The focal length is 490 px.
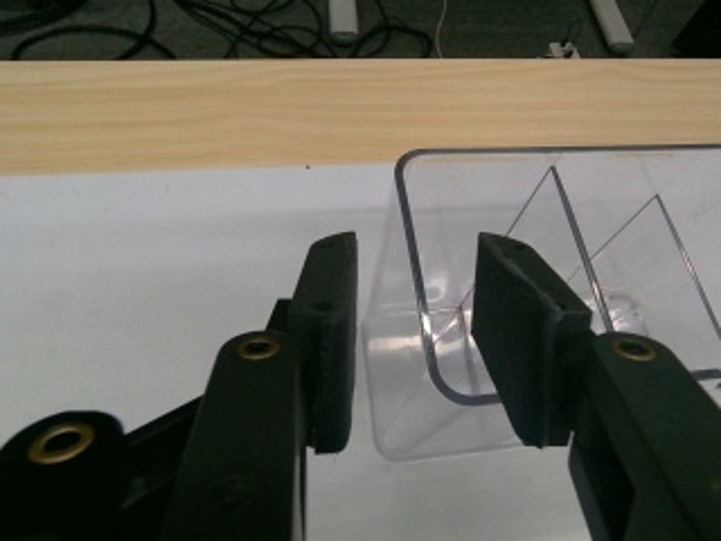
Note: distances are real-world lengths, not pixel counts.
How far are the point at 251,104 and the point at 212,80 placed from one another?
29 millimetres

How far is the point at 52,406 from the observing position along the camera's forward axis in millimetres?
183

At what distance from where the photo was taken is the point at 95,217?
0.22 metres

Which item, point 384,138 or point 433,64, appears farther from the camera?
point 433,64

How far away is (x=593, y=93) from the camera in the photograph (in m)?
0.31

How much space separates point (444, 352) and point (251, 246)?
3.77 inches

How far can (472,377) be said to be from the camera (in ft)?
0.65

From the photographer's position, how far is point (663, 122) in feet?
0.98

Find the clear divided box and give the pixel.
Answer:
[627,260]

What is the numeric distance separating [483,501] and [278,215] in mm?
146

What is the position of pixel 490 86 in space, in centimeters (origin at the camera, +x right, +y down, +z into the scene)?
(8.1, -11.5, 30.2)

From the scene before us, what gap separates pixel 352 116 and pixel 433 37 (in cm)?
108.4

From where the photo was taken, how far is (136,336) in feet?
0.65

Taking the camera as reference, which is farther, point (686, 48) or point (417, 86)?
point (686, 48)

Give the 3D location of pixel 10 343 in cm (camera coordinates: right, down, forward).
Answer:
(-13.4, 2.8, 19.2)

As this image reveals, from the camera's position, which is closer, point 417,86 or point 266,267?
point 266,267

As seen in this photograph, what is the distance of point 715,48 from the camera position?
1085 mm

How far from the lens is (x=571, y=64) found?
318mm
